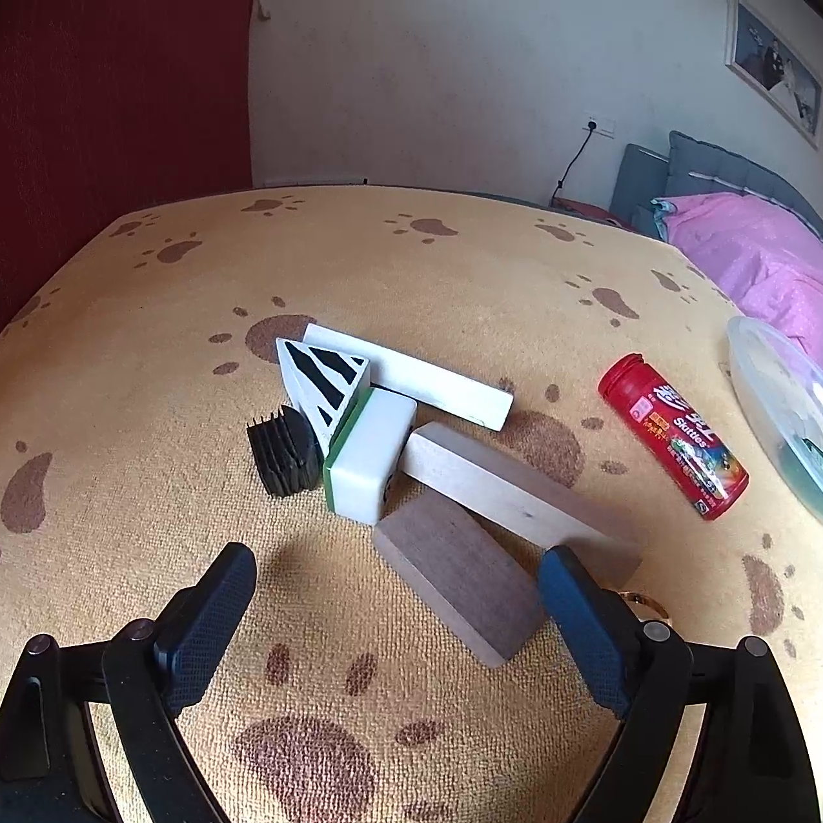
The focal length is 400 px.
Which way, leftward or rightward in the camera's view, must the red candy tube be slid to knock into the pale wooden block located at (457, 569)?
Leftward

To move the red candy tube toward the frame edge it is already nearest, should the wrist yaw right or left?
Left

